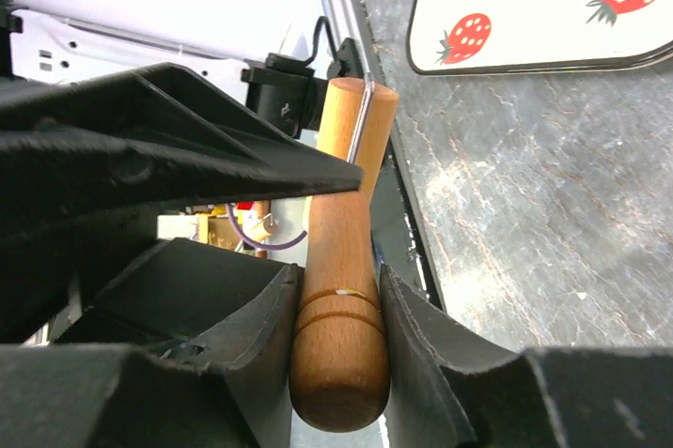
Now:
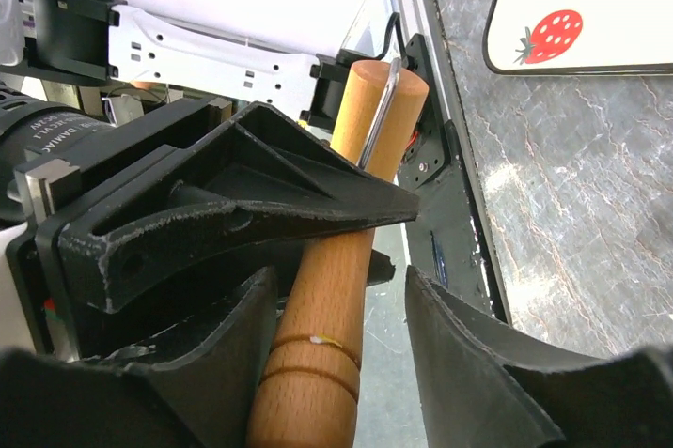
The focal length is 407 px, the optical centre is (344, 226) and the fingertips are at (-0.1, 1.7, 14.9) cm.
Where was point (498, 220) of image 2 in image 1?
[430, 215]
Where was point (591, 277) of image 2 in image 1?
[512, 264]
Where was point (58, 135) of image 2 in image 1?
out of view
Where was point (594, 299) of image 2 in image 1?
[516, 284]
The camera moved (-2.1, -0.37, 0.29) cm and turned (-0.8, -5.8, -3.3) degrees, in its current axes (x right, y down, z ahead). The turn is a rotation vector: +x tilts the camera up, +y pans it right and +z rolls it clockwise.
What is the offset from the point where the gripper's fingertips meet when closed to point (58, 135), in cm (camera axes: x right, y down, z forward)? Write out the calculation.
In image 1: out of view, so can't triangulate
Depth by eye ≈ 13.2 cm
Right of the camera = (x - centre x) * depth / focal length = (58 - 344) * 13.2 / 407 = -9.3 cm
Down from the camera = (y - centre y) * depth / focal length = (135 - 226) * 13.2 / 407 = -3.0 cm
Offset = (right, down, depth) - fingertips = (-9.3, -3.0, 13.2) - (-0.1, 1.7, 14.9) = (-9.2, -4.7, -1.7) cm
Between the fingers? no
